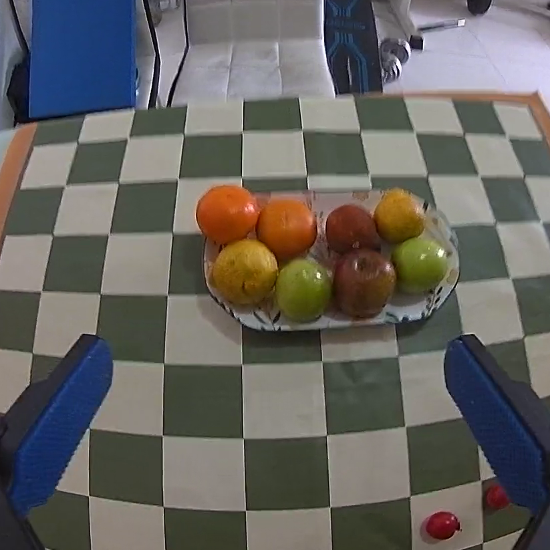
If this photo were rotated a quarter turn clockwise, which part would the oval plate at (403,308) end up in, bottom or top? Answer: Bottom
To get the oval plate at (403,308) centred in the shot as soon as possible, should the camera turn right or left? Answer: Right
